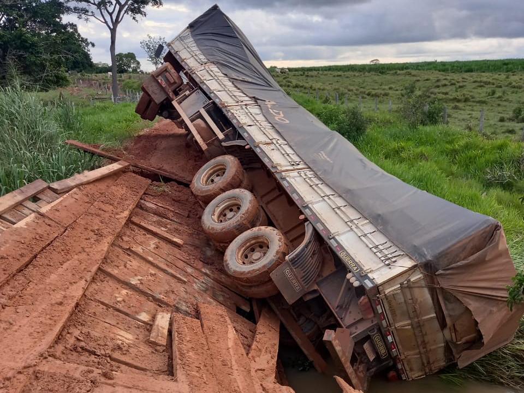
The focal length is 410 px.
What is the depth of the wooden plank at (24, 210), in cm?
501.6
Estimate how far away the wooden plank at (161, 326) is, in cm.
406.6
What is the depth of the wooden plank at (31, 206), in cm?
514.1
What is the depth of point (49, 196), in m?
5.477
